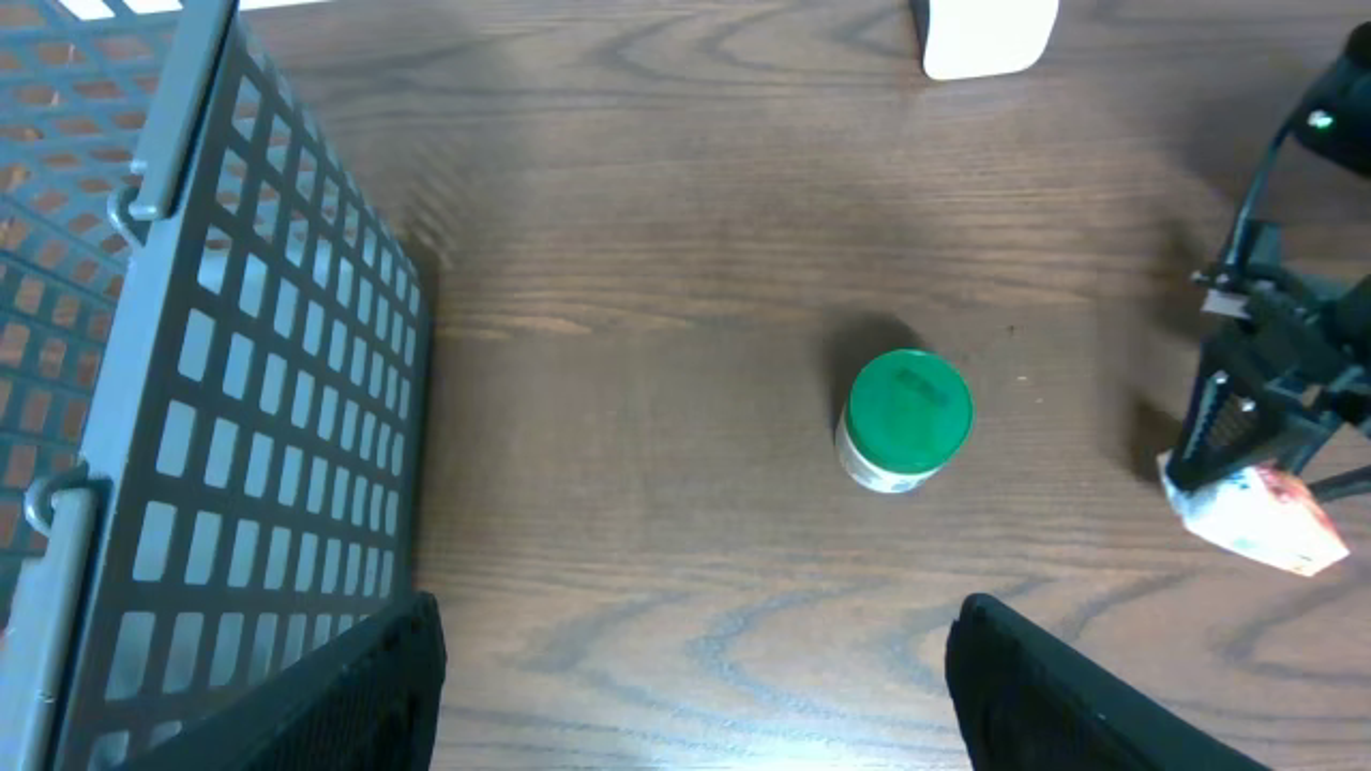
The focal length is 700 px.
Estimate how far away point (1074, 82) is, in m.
0.522
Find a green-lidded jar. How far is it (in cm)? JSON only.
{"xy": [907, 420], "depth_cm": 37.2}
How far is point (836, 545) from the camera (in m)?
0.436
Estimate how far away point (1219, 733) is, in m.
0.388
